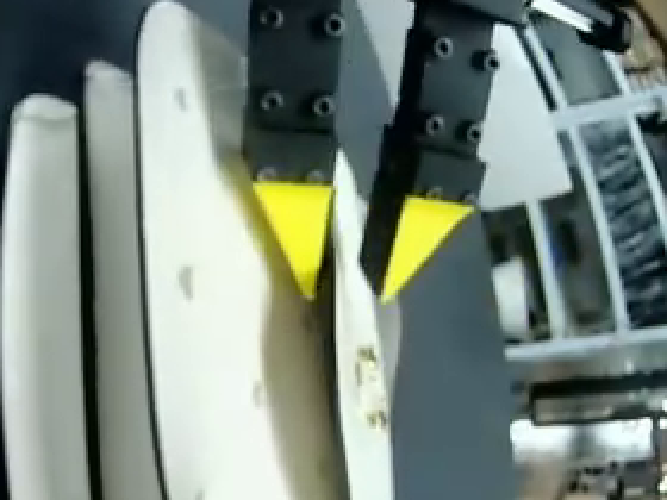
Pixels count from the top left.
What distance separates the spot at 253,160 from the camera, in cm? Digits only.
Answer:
13.4
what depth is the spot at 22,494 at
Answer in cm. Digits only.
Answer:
9.9
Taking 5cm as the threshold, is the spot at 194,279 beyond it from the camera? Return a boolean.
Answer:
true
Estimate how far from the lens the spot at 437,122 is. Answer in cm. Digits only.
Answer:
14.0
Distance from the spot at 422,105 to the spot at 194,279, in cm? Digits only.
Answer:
8.0
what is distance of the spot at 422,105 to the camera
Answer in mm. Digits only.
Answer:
138
